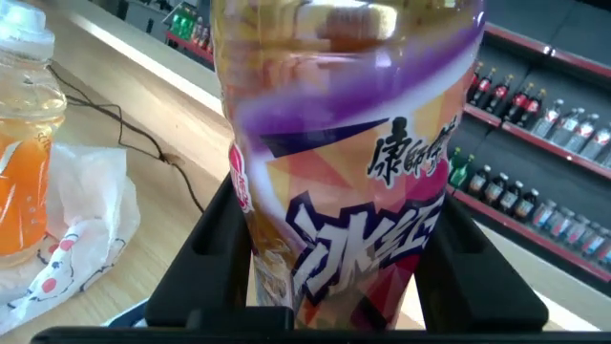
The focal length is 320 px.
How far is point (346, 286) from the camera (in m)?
0.083
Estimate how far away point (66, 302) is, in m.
0.286
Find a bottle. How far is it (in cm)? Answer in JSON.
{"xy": [546, 120], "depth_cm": 149.3}
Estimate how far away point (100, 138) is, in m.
0.547
